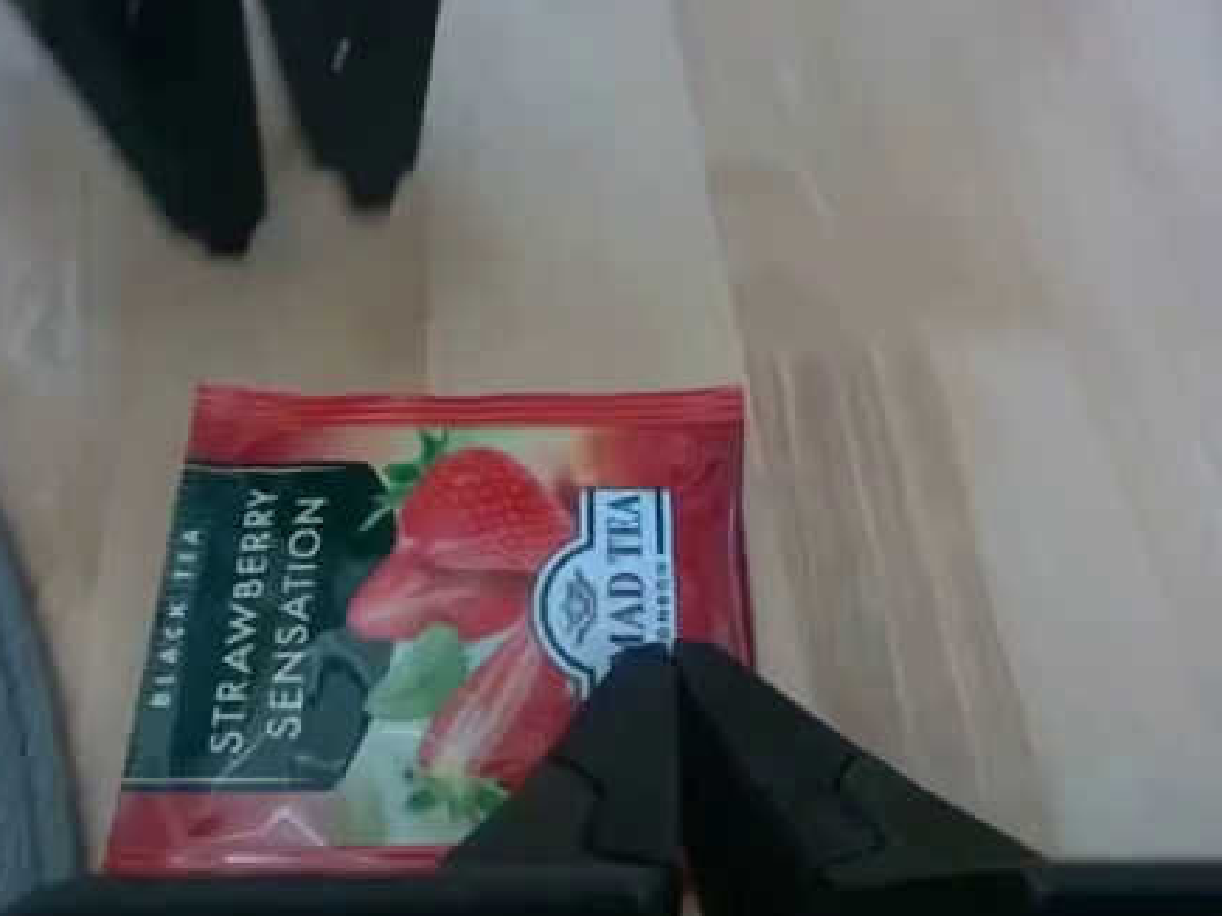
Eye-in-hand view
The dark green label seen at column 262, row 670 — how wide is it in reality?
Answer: 1.1 inches.
